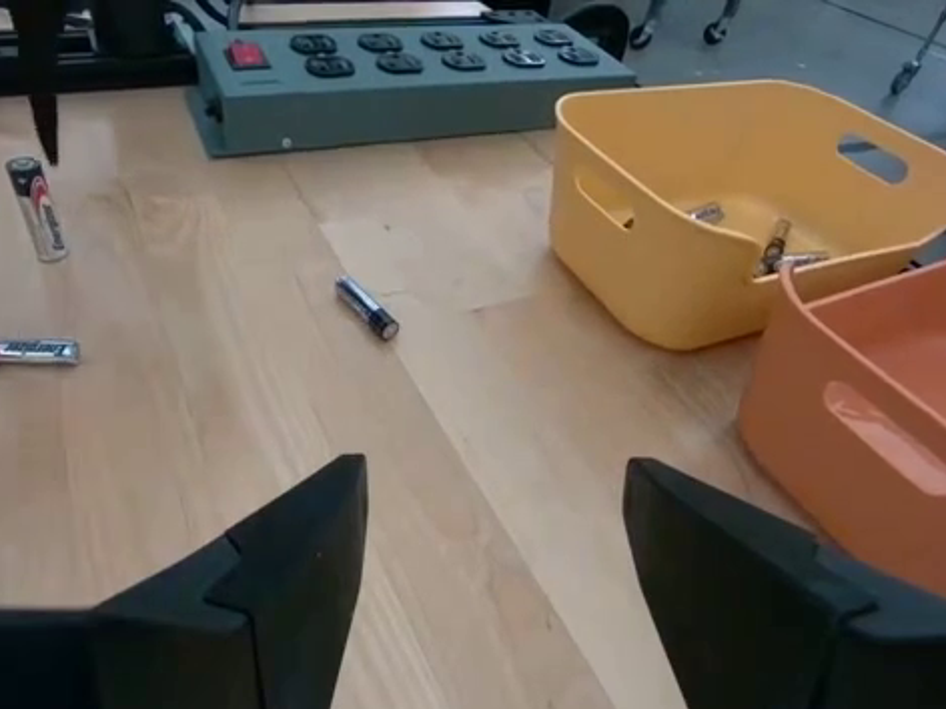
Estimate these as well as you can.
(1) which way sideways does the smooth yellow bin @ 730,143 need to go in the picture to line up with the gripper?
Solution: Left.
(2) When the orange bin @ 908,411 is the comparison point, does the smooth yellow bin @ 730,143 sit farther from the camera or closer to it?
Solution: Farther.
(3) Judging by the image, which way, down or up, should the orange bin @ 908,411 go to reach the smooth yellow bin @ 730,143?
Solution: Up.
(4) Please indicate whether the orange bin @ 908,411 is to the right or left of the gripper jaws in the image.
Solution: Right.
